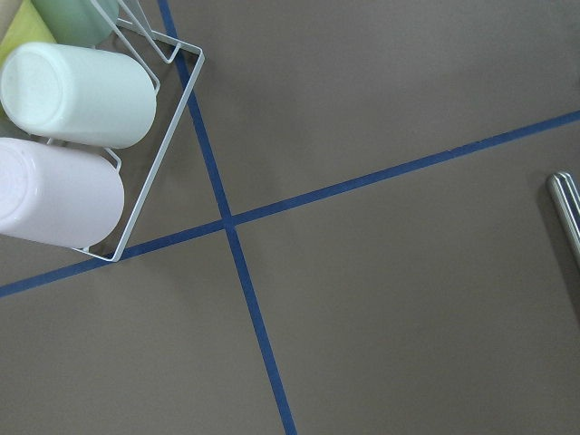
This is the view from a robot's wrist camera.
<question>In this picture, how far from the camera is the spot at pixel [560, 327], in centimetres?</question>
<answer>40.5 centimetres</answer>
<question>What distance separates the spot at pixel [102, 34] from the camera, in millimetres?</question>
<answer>353 millimetres</answer>
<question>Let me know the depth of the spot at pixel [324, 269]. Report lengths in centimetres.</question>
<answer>40.7 centimetres</answer>
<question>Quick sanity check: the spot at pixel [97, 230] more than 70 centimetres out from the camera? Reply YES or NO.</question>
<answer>NO</answer>
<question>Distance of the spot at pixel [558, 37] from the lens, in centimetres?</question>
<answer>44.7 centimetres</answer>
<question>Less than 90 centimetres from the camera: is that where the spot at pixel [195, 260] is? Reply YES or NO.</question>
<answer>YES</answer>
